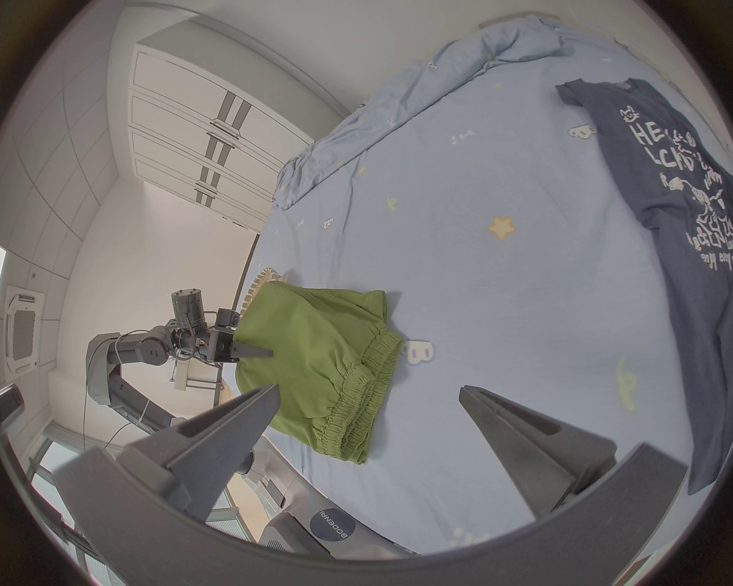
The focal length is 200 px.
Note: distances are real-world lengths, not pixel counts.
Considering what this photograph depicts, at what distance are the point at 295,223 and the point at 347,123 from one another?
0.517m

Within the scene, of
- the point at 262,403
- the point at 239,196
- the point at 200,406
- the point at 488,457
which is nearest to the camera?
the point at 262,403

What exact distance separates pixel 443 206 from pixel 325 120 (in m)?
1.450

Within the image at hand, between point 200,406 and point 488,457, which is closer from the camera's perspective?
point 488,457

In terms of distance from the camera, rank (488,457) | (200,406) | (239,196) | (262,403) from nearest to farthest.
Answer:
(262,403) < (488,457) < (239,196) < (200,406)

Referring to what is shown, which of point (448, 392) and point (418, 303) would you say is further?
point (418, 303)

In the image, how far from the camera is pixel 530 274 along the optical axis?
0.600ft

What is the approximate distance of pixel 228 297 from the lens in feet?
9.344

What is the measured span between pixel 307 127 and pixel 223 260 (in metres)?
2.556

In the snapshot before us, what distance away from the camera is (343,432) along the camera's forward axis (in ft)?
0.738

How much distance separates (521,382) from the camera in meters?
0.159

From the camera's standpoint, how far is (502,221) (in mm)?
221

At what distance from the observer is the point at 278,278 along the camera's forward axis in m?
0.538

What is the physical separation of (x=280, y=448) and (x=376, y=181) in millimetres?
703

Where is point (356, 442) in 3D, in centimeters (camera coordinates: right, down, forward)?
(-1.4, 20.6, 23.4)

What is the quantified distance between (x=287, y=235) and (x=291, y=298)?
586 millimetres

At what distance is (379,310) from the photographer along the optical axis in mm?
292

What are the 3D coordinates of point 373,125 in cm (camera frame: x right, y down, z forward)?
(2.3, -54.8, 52.7)

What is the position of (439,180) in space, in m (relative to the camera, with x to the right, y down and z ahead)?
(0.133, -0.204, 0.316)

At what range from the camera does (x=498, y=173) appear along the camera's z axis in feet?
0.785

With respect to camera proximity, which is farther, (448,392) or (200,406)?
(200,406)

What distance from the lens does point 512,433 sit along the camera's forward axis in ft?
0.162

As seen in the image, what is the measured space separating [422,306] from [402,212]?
0.194 meters
